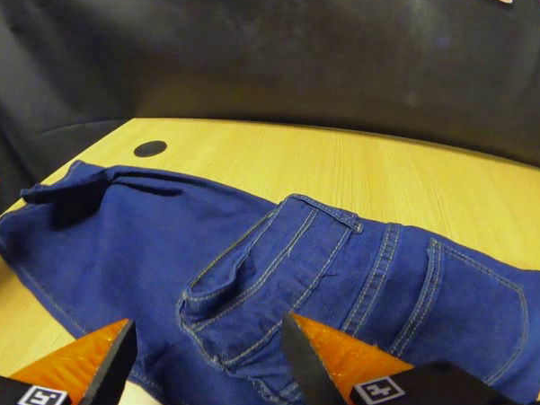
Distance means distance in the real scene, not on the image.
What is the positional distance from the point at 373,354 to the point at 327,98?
0.453 metres

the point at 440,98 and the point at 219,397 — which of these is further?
the point at 440,98

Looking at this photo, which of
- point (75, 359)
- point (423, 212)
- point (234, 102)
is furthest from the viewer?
point (234, 102)

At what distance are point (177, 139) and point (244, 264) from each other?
0.350 m

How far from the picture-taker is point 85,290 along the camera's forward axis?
20.7cm

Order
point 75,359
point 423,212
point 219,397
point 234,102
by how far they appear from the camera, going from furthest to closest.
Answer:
point 234,102, point 423,212, point 219,397, point 75,359

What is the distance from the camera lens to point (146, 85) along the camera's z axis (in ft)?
1.615

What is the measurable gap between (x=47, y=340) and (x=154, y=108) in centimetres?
52.1

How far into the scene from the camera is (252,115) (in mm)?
519

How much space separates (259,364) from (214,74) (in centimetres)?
49.1

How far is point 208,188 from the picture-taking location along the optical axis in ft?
1.012

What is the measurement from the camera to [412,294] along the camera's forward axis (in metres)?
0.182

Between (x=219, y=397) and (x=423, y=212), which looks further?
(x=423, y=212)

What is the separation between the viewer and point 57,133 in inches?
21.62

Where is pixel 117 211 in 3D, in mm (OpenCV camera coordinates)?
(-162, 11, 276)

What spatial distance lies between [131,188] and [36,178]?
2.001 ft

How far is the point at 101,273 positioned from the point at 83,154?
381 mm

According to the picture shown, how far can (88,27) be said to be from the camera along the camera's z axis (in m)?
0.385

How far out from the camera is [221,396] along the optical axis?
0.466 feet

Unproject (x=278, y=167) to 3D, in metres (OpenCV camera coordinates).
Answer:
(0.014, -0.056, 0.405)

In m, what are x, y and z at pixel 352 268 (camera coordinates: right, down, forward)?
(0.064, 0.055, 0.207)

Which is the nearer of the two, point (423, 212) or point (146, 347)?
point (146, 347)

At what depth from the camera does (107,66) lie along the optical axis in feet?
1.497
